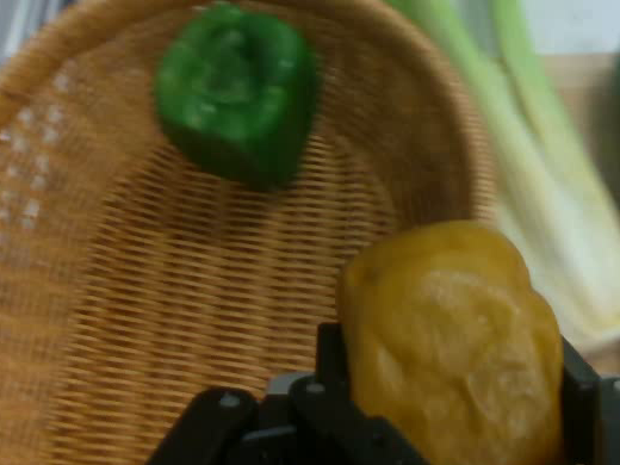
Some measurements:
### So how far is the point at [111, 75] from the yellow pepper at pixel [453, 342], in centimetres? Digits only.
32.1

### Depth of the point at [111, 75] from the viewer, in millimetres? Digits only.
409

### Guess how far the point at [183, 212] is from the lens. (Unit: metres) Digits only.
0.405

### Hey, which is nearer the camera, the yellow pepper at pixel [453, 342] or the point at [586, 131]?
yellow pepper at pixel [453, 342]

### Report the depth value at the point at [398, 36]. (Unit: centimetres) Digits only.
32.5

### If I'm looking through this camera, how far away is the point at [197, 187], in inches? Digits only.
16.1

